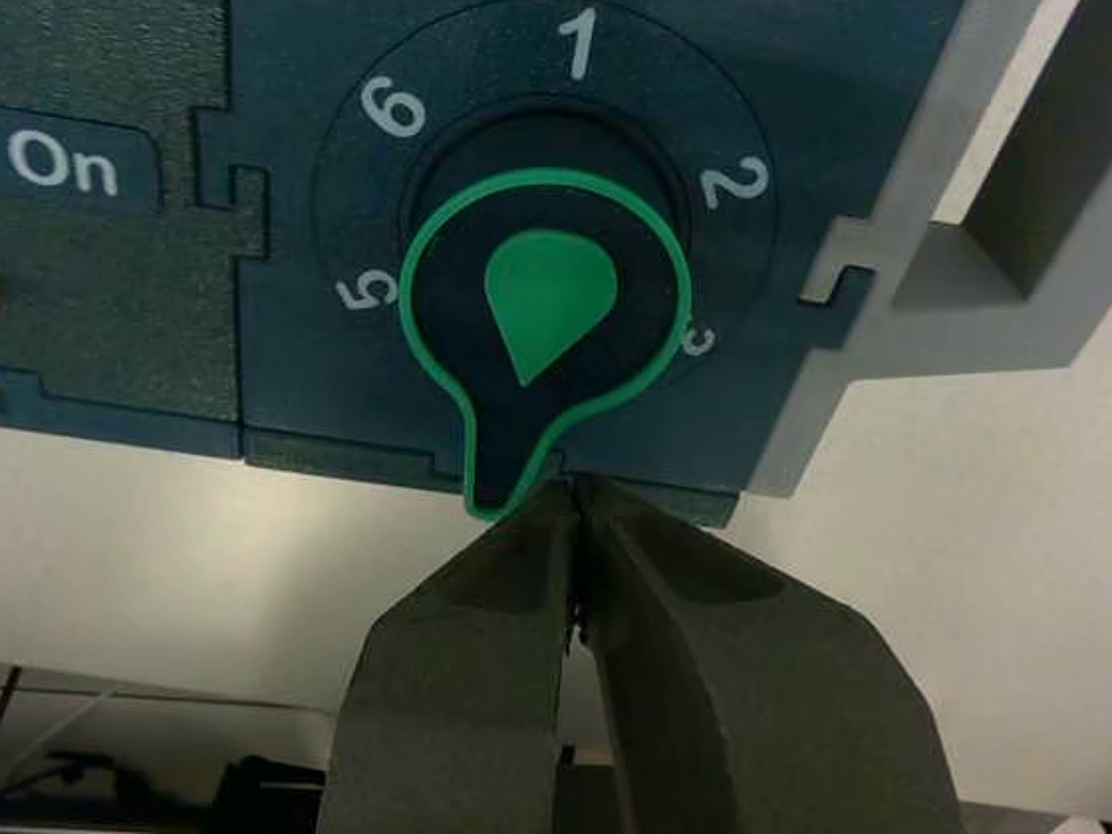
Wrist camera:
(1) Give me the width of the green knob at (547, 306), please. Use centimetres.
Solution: 4.0 cm
